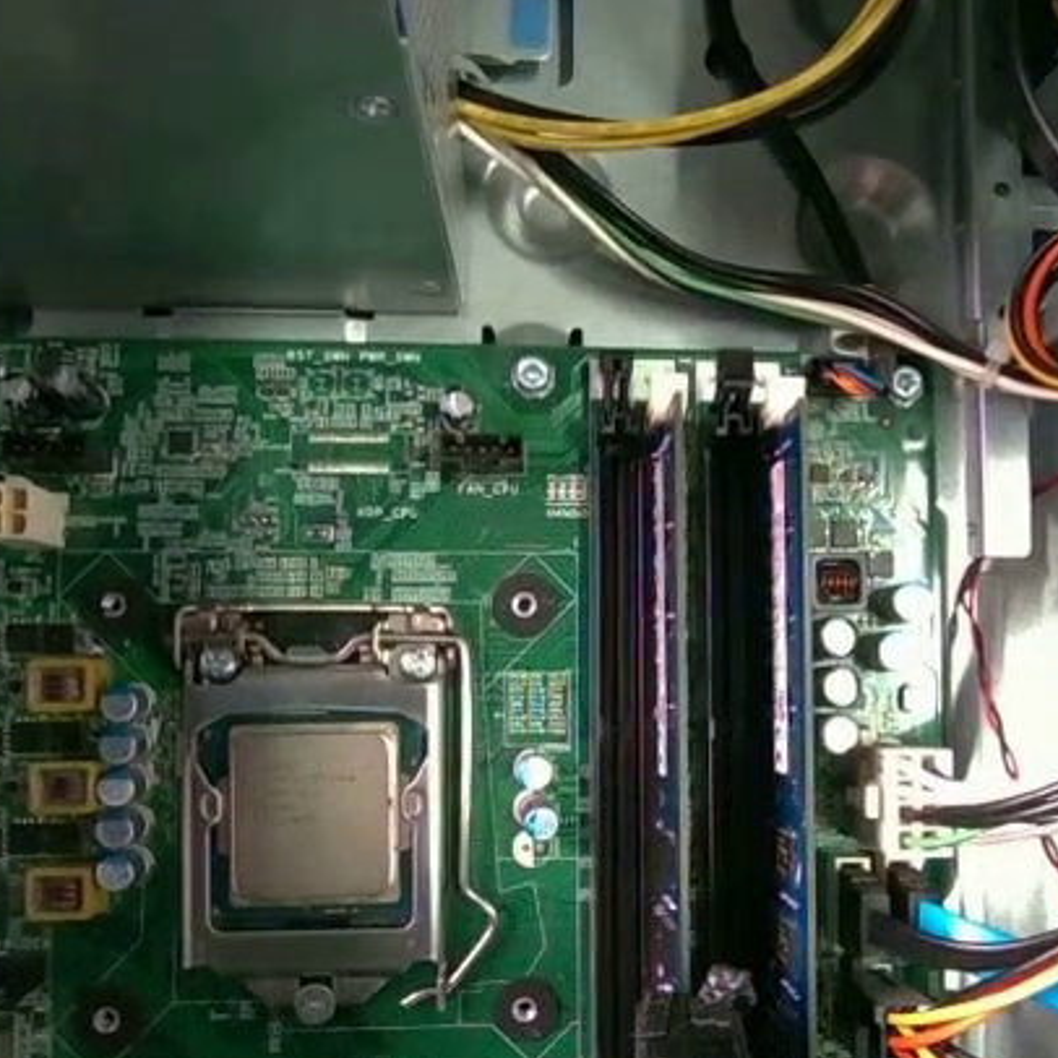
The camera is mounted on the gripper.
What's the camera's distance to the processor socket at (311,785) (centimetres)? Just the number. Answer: 18.6
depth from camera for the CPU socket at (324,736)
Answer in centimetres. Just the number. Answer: 18.6
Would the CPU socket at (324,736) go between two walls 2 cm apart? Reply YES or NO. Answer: NO
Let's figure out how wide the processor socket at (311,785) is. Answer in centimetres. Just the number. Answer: 3.0
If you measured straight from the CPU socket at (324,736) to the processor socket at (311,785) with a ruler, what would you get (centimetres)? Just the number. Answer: 0.9
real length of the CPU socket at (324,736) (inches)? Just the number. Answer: 2.9
